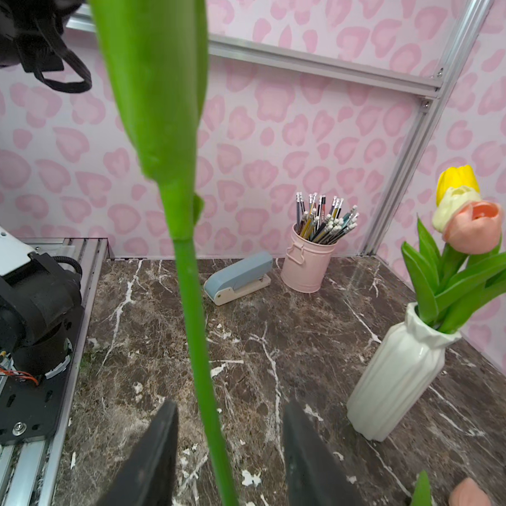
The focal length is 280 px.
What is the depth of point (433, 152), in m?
0.666
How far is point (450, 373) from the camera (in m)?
0.486
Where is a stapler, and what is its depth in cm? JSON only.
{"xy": [238, 276], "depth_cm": 53.3}
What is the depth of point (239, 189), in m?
0.674
